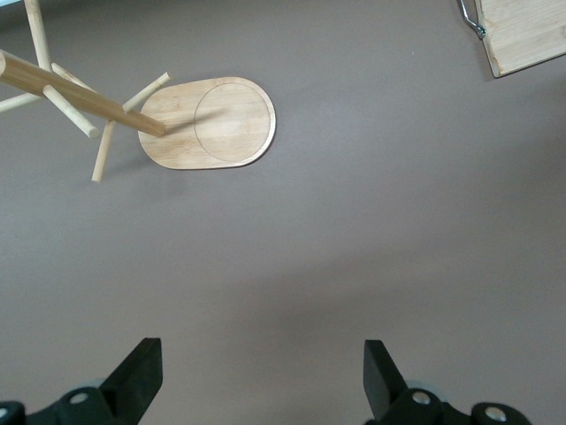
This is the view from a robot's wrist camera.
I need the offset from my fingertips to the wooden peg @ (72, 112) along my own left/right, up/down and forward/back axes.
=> 16.6 cm to the left, then 13.7 cm up, then 12.8 cm forward.
